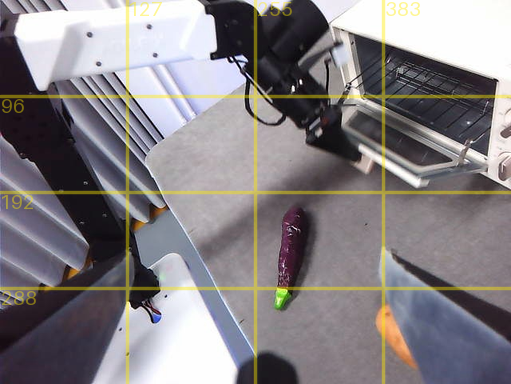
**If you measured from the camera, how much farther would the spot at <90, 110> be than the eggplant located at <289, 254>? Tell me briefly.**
Just about 88 centimeters.

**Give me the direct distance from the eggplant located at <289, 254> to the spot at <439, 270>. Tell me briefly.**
21 centimeters

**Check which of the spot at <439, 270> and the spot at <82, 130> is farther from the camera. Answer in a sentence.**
That would be the spot at <82, 130>.

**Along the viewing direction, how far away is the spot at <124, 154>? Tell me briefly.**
Close to 162 centimeters.

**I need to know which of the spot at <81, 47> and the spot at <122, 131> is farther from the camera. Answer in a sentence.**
My answer is the spot at <122, 131>.

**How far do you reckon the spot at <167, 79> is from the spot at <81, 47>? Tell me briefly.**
~118 centimeters

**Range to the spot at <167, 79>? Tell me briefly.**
Roughly 147 centimeters.

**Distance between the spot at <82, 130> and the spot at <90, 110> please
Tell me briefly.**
approx 9 centimeters

